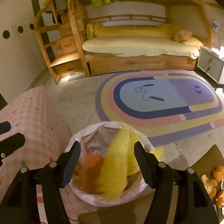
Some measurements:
What distance is there between the oval rug @ x=157, y=103 and the pink bag @ x=78, y=137, in metres?
0.656
Using depth, how far is the spot at pixel x=97, y=90 from the spot at pixel x=22, y=149, in metres?
0.857
Depth of the spot at pixel x=91, y=96 from the viewer, in metres?
0.929
Which one is closer to the lens, the oval rug @ x=157, y=103 or the pink bag @ x=78, y=137, in this image?
pink bag
